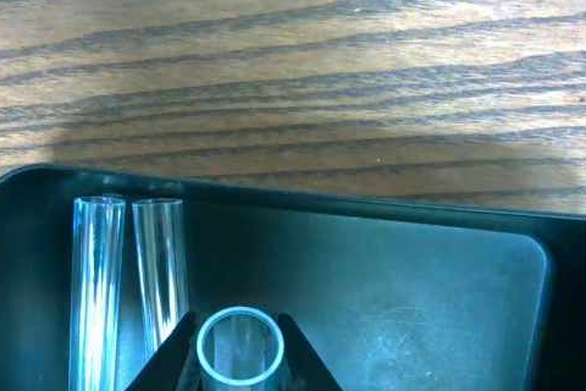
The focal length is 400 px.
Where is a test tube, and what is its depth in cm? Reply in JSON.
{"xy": [99, 210], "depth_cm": 12.8}
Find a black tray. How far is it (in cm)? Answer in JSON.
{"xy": [457, 304], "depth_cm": 13.7}
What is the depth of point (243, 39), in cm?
13.4
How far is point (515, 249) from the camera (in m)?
0.133
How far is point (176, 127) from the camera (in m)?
0.138
